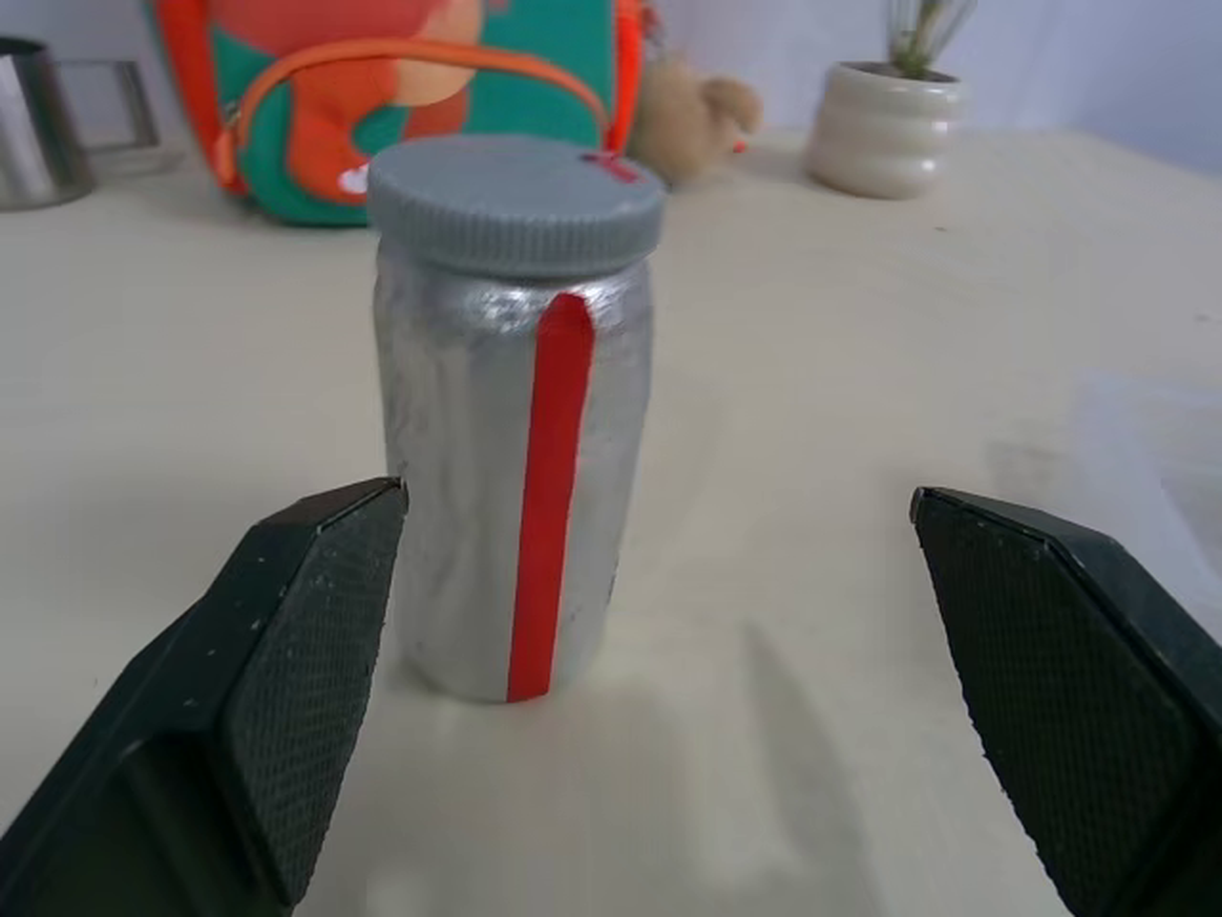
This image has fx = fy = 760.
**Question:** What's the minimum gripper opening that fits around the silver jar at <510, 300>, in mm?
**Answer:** ~47 mm

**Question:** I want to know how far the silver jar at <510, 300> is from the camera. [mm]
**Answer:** ~116 mm

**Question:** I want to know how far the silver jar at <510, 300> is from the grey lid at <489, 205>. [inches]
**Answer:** ~0.6 in

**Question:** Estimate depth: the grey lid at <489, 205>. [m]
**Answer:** ~0.112 m

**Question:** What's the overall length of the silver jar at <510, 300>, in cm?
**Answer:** ~11.7 cm

